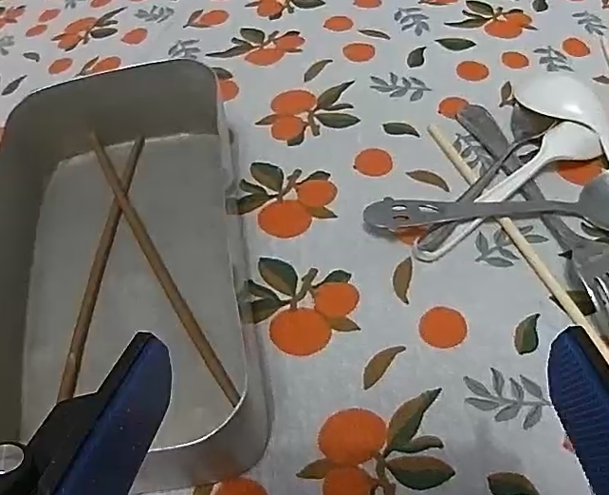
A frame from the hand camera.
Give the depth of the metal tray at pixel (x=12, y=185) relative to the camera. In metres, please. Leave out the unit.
0.285
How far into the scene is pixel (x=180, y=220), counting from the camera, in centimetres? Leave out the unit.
30.5
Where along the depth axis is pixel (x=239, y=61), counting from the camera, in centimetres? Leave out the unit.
38.5
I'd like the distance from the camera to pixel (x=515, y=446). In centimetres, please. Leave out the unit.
22.1
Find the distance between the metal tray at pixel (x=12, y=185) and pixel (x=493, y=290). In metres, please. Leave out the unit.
0.252
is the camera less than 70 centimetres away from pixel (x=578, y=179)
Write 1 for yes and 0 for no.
1
